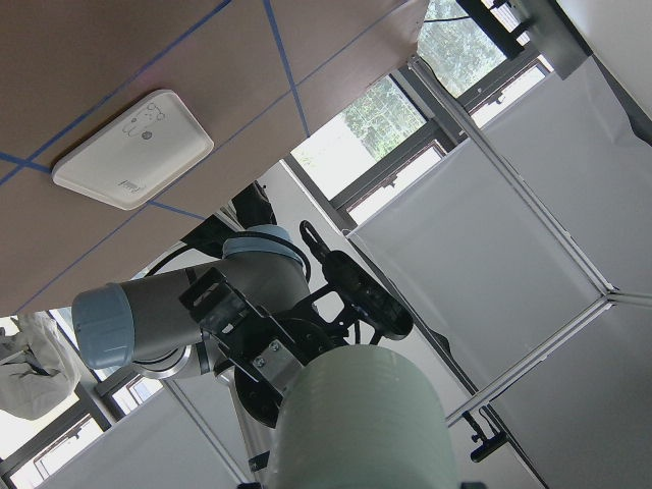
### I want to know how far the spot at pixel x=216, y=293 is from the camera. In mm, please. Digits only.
251

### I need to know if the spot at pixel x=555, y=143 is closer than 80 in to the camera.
no

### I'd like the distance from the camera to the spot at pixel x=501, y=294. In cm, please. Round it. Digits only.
262

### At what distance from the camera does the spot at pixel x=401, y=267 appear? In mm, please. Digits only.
2650

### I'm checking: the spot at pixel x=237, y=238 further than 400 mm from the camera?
yes

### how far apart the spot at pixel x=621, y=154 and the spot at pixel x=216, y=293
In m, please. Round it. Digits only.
2.91

